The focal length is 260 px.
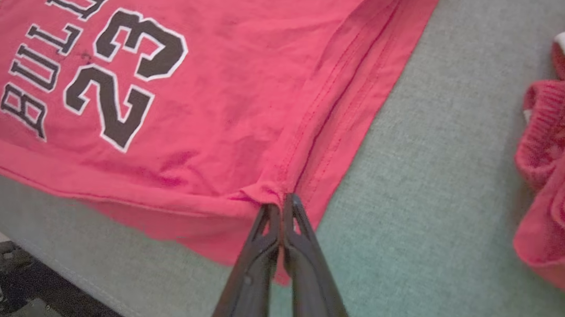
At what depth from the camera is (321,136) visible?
0.538 ft

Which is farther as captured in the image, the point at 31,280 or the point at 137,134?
the point at 31,280

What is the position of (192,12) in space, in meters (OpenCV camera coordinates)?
(-0.068, -0.110, 0.199)

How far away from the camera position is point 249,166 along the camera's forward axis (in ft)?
0.535

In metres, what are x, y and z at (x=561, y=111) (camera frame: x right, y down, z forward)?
(0.136, -0.023, 0.124)

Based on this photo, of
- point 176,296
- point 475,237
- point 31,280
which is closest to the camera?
point 475,237

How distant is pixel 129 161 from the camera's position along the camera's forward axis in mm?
180

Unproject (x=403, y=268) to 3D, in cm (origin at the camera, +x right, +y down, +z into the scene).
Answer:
(6.8, 6.2, 14.1)

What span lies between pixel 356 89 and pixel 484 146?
0.082m

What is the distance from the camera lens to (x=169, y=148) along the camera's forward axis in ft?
0.572

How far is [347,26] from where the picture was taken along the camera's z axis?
0.173 m

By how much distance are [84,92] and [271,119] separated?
153mm

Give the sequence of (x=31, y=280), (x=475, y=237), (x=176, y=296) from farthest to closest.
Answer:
1. (x=31, y=280)
2. (x=176, y=296)
3. (x=475, y=237)

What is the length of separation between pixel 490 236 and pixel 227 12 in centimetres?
22.2

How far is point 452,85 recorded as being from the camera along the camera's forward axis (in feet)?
0.540

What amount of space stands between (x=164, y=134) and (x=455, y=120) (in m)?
0.188

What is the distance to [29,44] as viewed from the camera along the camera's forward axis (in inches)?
8.58

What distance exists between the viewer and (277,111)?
0.563ft

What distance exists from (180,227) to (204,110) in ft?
0.263

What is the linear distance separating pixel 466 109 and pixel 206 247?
0.183m

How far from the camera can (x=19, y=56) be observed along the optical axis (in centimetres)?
21.7

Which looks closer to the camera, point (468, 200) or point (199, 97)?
point (468, 200)
